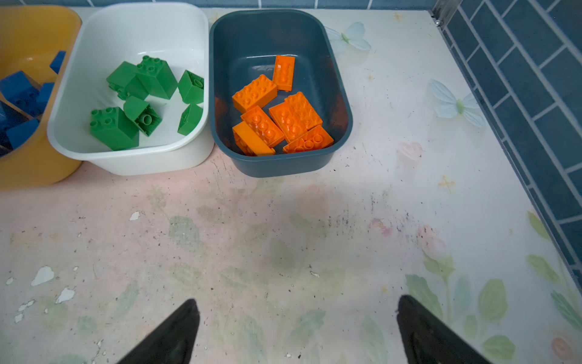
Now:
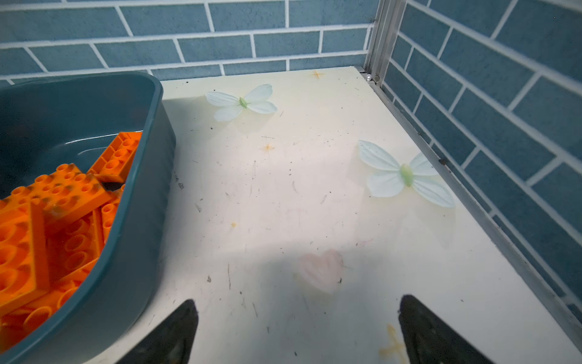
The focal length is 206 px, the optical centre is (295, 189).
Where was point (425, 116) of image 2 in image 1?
[476, 65]
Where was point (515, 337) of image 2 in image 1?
[500, 187]
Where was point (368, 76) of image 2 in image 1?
[437, 22]
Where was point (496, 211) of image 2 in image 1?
[507, 138]
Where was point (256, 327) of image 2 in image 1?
[382, 169]
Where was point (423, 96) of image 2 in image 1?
[479, 48]
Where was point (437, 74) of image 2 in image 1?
[496, 30]
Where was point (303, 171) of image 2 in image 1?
[395, 96]
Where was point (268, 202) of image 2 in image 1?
[377, 113]
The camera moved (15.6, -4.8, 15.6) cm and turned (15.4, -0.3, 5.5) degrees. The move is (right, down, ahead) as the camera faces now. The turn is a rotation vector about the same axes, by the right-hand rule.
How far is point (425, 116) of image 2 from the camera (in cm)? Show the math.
Match in image 1: (476, 65)
Lens distortion: small, but non-square pixels can throw off triangulation
Depth ≈ 33.4 cm
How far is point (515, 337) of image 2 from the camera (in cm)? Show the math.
Match in image 1: (500, 187)
Lens distortion: small, but non-square pixels can throw off triangulation
Depth ≈ 14.2 cm
